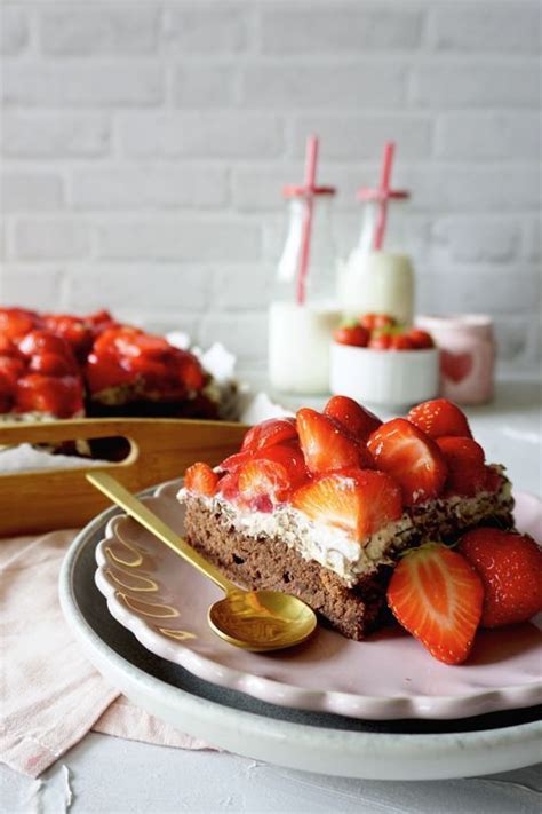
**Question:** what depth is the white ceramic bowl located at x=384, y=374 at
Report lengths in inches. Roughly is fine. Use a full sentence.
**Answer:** The white ceramic bowl located at x=384, y=374 sits 31 inches from the camera.

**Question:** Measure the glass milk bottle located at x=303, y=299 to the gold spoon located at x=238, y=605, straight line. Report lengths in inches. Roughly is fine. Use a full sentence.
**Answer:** Measured in 3D, the distance from the glass milk bottle located at x=303, y=299 to the gold spoon located at x=238, y=605 is 16 inches.

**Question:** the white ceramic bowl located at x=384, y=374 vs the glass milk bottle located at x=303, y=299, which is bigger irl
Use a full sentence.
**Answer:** Size-wise, of the white ceramic bowl located at x=384, y=374 and the glass milk bottle located at x=303, y=299, the bigger one is the glass milk bottle.

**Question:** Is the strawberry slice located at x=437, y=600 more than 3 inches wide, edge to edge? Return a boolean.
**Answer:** false

